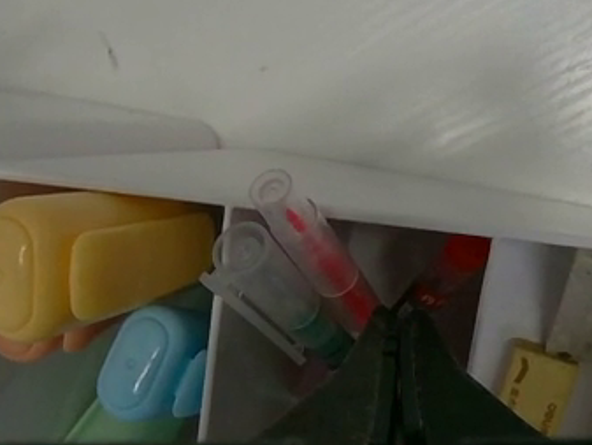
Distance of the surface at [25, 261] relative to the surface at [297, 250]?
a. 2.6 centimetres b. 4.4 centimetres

b.

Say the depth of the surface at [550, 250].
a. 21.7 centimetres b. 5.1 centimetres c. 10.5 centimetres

a.

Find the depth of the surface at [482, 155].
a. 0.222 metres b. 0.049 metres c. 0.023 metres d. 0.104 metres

a.

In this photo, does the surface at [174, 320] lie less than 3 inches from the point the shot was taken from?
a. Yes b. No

b.

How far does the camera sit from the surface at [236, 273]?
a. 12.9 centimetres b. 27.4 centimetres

a.

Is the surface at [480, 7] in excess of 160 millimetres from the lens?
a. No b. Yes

b.

